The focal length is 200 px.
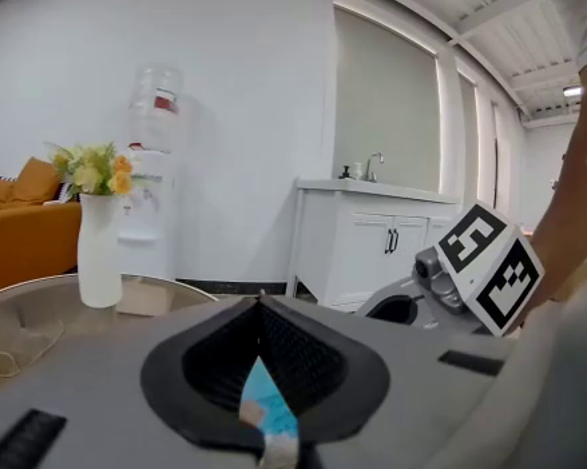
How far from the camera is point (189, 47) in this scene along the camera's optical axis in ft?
2.739

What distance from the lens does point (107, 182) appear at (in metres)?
0.265

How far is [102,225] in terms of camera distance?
0.287 metres

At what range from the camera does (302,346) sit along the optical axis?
0.249ft

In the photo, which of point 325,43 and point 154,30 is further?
point 325,43

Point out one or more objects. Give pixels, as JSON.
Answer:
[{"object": "orange sofa", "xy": [2, 226]}]

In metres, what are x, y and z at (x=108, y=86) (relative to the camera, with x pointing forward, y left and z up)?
(0.727, 1.164, 0.913)

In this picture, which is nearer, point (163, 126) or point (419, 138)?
point (163, 126)

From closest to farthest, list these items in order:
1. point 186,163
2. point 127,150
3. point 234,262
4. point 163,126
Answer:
point 127,150, point 163,126, point 186,163, point 234,262

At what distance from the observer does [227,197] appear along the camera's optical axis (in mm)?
1175

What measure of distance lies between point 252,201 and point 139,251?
2.316 feet

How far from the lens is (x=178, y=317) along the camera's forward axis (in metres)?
0.074

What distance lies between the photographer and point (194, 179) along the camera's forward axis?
3.544 ft

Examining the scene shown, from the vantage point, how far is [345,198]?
87.7cm

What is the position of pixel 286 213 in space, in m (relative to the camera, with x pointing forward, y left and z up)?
(1.325, 0.042, 0.139)

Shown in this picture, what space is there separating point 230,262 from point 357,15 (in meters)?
2.486

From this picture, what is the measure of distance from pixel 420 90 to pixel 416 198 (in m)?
1.580

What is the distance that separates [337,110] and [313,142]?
0.399 metres
